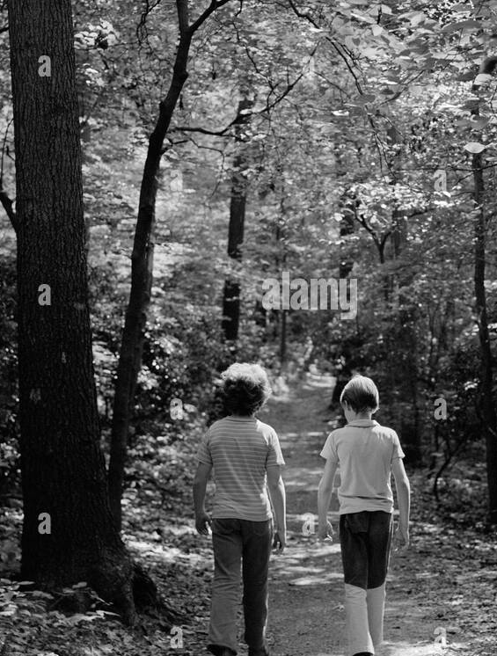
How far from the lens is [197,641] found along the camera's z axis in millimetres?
8007

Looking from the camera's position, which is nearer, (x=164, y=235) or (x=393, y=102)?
(x=393, y=102)

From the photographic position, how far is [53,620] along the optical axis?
7.04 m

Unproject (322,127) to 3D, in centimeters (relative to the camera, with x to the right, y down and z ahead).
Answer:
(81, -220, 1071)

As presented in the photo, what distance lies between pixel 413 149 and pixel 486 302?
114 inches

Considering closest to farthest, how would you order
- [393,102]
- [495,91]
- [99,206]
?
[495,91]
[393,102]
[99,206]

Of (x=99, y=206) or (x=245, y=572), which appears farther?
(x=99, y=206)

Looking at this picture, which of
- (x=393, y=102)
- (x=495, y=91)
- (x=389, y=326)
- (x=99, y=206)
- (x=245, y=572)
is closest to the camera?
(x=245, y=572)

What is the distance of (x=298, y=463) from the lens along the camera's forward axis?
20.6m

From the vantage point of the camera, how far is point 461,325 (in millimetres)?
19026

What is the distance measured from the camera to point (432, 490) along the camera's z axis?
654 inches

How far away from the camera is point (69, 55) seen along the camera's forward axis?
318 inches

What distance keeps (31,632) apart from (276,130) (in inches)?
338

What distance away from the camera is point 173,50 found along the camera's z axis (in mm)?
11867

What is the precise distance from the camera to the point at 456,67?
833 centimetres

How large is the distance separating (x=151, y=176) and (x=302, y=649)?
4502mm

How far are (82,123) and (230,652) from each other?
25.5 feet

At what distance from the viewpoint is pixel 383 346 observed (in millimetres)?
19273

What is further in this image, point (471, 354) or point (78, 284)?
point (471, 354)

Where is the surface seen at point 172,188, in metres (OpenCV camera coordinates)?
(-1.71, -3.18, 22.41)

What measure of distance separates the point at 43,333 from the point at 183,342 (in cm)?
1248

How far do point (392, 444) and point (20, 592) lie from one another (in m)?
3.07

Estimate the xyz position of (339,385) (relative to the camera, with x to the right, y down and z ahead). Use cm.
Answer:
(236, 148, 2501)
